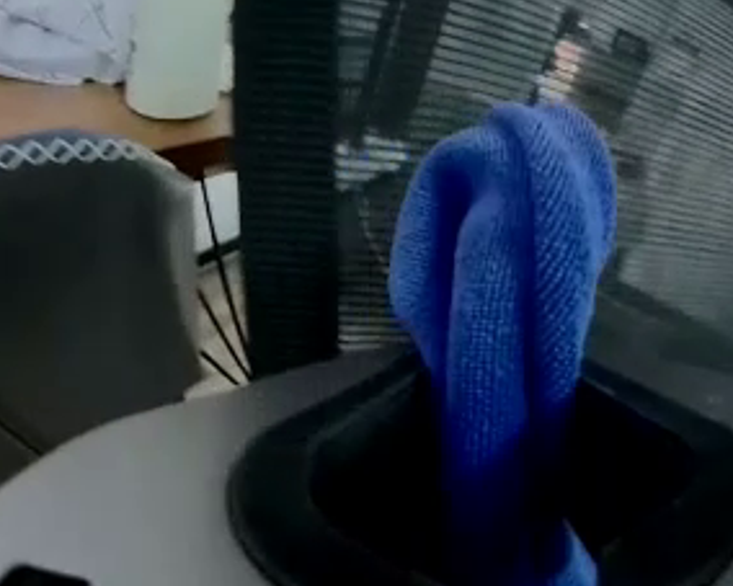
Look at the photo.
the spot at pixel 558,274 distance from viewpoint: 7 centimeters
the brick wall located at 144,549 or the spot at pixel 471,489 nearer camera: not in this picture
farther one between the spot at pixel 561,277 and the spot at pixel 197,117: the spot at pixel 197,117
